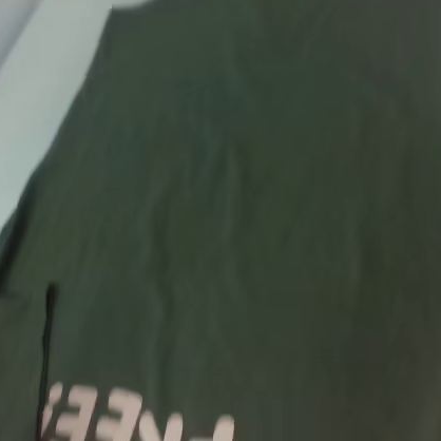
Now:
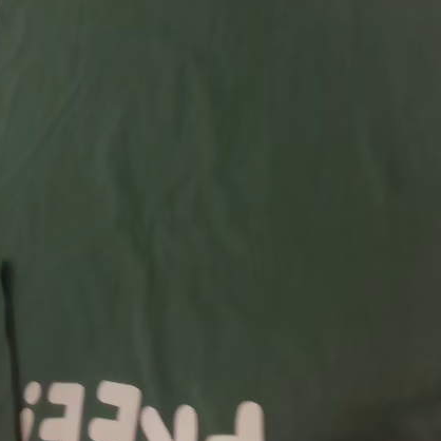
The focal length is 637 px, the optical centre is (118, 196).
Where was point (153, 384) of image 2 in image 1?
[155, 393]
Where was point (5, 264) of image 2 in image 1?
[52, 286]
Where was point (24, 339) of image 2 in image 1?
[57, 348]
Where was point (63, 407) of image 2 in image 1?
[79, 406]
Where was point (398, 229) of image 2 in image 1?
[364, 293]
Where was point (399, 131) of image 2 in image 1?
[379, 218]
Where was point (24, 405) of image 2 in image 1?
[48, 401]
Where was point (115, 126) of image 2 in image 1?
[162, 185]
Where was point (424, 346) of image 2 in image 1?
[367, 384]
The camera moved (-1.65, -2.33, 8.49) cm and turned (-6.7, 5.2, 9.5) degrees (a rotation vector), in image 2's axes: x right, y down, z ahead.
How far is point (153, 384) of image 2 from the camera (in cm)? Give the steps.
Same point in image 1: (155, 393)
Lens distortion: small
Corrected for the turn = (155, 393) rotated by (6.7, -5.2, -9.5) degrees = (122, 310)
Shift in y = 310 − 384 = -74 px
Pixels from centre = 310 − 196 = 114 px
Depth = (focal length × move down − pixels from centre × move ahead) ÷ shift = (637 × (-2.33) − 114 × 8.49) ÷ (-74) = (-1484.21 − 967.86) ÷ (-74) = -2452.07 ÷ (-74) = 33.1 cm
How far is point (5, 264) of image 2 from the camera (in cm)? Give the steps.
Same point in image 1: (52, 286)
Lens distortion: small
Corrected for the turn = (52, 286) rotated by (6.7, -5.2, -9.5) degrees = (4, 226)
Shift in y = 226 − 264 = -38 px
Pixels from centre = 226 − 196 = 30 px
Depth = (focal length × move down − pixels from centre × move ahead) ÷ shift = (637 × (-2.33) − 30 × 8.49) ÷ (-38) = (-1484.21 − 254.7) ÷ (-38) = -1738.91 ÷ (-38) = 45.8 cm
